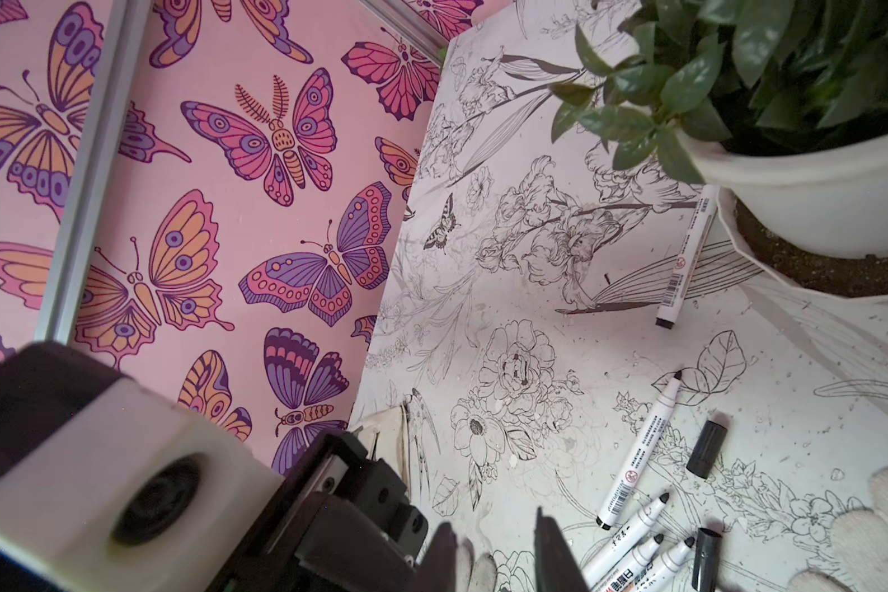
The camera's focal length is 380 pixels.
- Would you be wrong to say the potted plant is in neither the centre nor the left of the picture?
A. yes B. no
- B.
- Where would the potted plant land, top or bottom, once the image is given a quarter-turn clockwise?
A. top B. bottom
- B.
